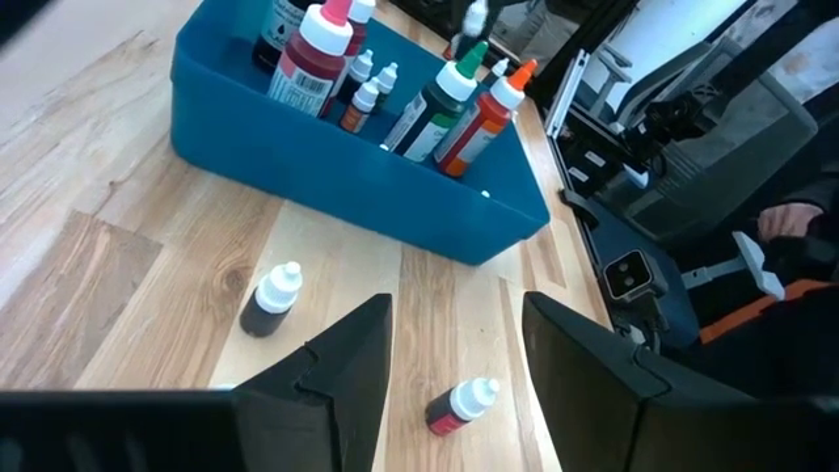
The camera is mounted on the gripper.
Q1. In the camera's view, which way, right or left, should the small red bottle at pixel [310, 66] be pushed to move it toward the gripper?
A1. right

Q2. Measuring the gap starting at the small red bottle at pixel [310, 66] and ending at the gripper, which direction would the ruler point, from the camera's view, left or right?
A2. right

